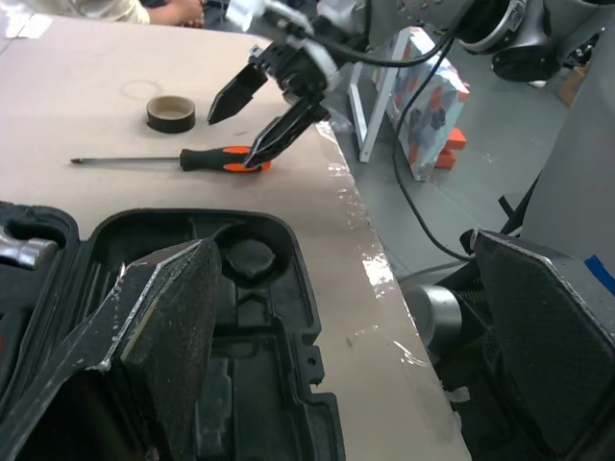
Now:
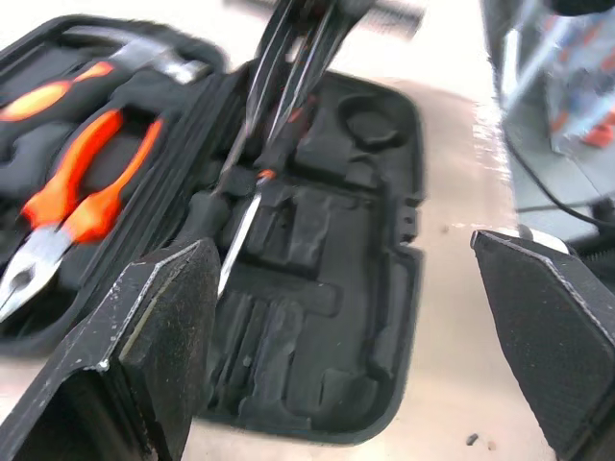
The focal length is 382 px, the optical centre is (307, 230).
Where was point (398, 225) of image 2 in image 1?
[303, 369]
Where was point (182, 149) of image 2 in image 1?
[38, 355]
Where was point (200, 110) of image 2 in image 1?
[54, 297]
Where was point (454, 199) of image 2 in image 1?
[348, 306]
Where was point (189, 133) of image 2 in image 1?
[45, 330]
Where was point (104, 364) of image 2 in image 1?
on the gripper
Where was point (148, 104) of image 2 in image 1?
out of view
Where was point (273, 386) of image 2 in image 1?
out of view
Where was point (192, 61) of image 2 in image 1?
[32, 239]
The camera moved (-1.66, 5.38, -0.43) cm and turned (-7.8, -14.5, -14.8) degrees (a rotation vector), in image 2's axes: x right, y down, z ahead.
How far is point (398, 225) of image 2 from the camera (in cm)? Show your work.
Match in image 1: (303, 369)
Lens distortion: small
Without the rotation = (303, 369) rotated by (7.8, 14.5, 14.8) degrees = (370, 322)
Disparity in y = 322 - 225 = 97 px
Pixels from centre = 322 - 230 = 92 px
Depth = (focal length * move down - pixels from centre * move ahead) / disparity = (382 * 5.38 - 92 * (-0.43)) / 97 = (2055.16 - (-39.56)) / 97 = 2094.72 / 97 = 21.6 cm
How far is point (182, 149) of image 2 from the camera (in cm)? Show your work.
Match in image 1: (38, 355)
Lens distortion: small
Without the rotation = (38, 355) rotated by (7.8, 14.5, 14.8) degrees = (154, 238)
Disparity in y = 238 - 149 = 89 px
Pixels from centre = 238 - 230 = 8 px
Depth = (focal length * move down - pixels from centre * move ahead) / disparity = (382 * 5.38 - 8 * (-0.43)) / 89 = (2055.16 - (-3.44)) / 89 = 2058.6 / 89 = 23.1 cm
